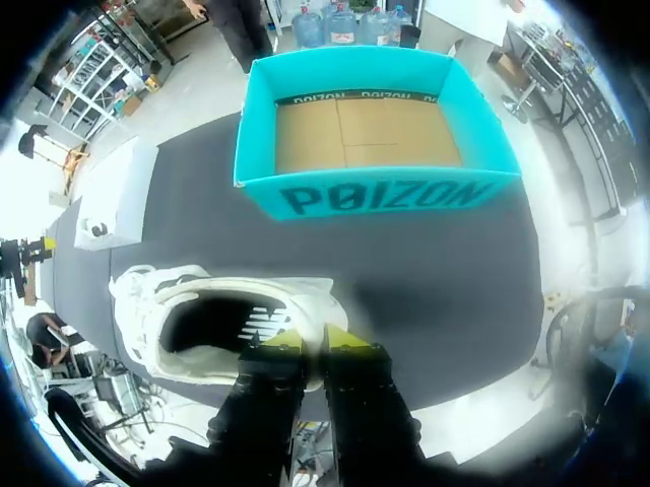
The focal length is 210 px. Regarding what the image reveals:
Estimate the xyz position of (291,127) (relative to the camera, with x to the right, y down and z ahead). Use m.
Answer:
(-0.056, -0.252, 0.402)

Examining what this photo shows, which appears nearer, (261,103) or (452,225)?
(261,103)

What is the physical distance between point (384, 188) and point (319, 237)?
0.495 feet

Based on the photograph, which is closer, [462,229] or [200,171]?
[462,229]

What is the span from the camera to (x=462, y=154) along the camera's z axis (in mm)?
346

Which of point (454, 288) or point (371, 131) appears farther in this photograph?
point (371, 131)

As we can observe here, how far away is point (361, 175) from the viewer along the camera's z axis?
0.744ft

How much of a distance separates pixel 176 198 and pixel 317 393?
1.727 ft

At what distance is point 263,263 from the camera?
1.238ft

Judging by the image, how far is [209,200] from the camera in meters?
0.412

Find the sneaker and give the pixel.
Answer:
(204, 316)

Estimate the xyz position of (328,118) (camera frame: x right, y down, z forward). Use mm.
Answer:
(21, -272, 396)

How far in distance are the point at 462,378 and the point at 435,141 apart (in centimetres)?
49.6

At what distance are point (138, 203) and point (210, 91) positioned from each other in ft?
6.178

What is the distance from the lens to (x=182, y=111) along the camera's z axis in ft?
5.017

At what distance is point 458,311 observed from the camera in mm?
323

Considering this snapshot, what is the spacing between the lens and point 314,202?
30.6 cm

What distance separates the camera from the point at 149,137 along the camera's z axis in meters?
1.557
